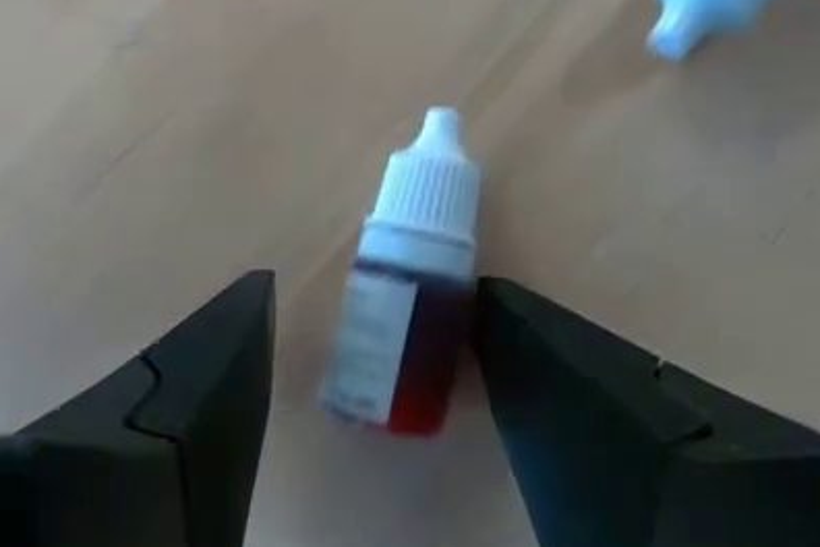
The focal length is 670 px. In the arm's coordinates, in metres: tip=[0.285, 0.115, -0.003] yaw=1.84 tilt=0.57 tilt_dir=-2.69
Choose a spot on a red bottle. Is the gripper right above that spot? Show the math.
Red bottle: pixel (404, 311)
Spot straight below the gripper: (391, 309)
Gap right in the image ≈ 0.002 m
Gap up in the image ≈ -0.001 m
Image right, in the arm's axes = (cos(yaw), sin(yaw)) = (cos(1.84), sin(1.84)) = (-0.266, 0.964)
Image up, in the arm's axes = (-sin(yaw), cos(yaw)) = (-0.964, -0.266)
Move = gap right × image right + gap up × image up = 0.002 × (-0.266, 0.964) + (-0.001) × (-0.964, -0.266) = (0.000, 0.002) m
Target = tip + move = (0.285, 0.115) + (0.000, 0.002) = (0.285, 0.117) m
Distance to move = √(0.000² + 0.002²) = 0.002 m
Lined up (within 0.02 m)? 0.002 < 0.02, so yes
